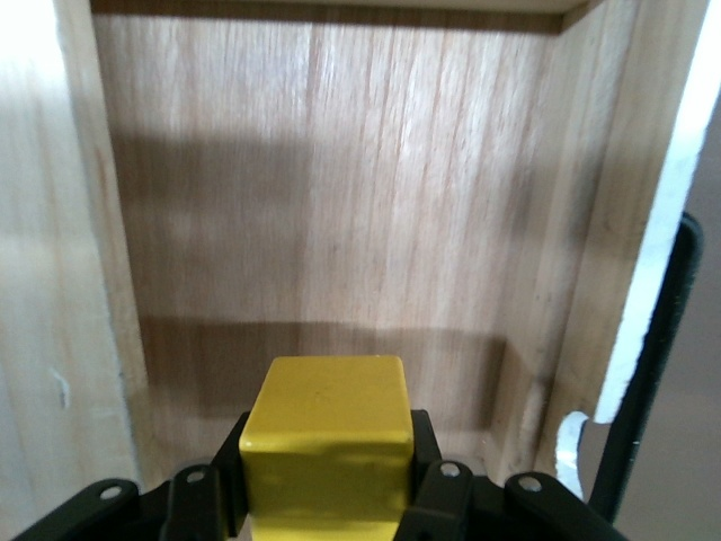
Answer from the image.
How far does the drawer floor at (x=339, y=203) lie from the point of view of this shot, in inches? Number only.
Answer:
7.2
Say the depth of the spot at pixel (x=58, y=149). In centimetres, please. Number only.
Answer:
11.9
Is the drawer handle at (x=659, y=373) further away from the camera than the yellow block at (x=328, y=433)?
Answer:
yep
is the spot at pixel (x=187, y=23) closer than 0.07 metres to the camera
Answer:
nope
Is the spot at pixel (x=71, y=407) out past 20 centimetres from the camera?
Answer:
nope
